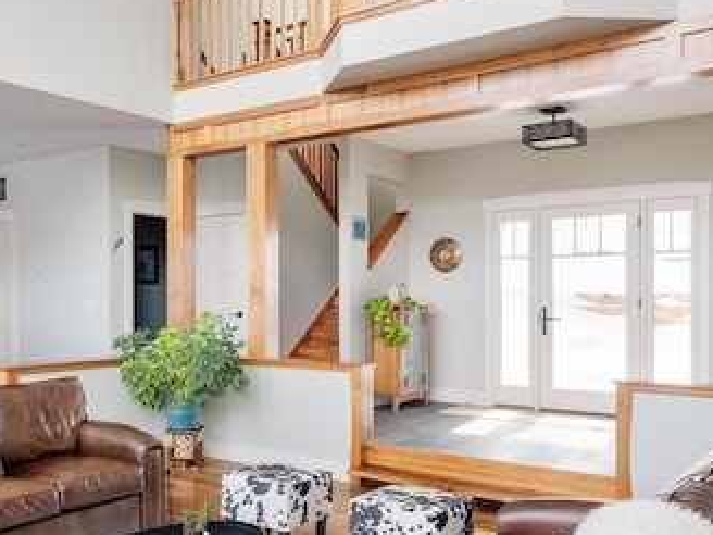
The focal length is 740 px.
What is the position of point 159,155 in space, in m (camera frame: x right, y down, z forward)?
(-2.11, -1.20, 7.78)

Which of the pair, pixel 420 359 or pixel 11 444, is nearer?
pixel 11 444

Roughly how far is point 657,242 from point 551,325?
127 centimetres

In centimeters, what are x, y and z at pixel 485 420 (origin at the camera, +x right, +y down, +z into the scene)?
(122, 149, 735)

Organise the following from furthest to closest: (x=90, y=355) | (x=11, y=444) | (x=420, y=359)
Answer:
(x=420, y=359) → (x=90, y=355) → (x=11, y=444)

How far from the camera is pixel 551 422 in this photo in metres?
7.27

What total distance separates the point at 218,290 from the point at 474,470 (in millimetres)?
3816

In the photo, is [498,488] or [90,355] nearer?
[498,488]

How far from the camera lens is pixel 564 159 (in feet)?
26.7

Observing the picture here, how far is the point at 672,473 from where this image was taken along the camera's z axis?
4.35 metres

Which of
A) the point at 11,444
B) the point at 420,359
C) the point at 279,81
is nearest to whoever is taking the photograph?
the point at 11,444

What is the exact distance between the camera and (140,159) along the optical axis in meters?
7.56

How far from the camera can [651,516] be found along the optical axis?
142 centimetres

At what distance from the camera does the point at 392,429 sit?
6839 millimetres

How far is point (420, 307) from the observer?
8367mm

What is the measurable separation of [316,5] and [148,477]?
368cm

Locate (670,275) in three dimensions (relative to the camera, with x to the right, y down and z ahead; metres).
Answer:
(2.91, 0.09, 7.57)

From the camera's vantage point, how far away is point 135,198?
24.5ft

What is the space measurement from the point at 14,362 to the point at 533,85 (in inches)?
244

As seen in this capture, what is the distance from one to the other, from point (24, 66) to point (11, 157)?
302 cm

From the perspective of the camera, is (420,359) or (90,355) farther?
(420,359)

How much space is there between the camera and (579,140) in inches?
246

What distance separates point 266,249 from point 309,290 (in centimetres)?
274
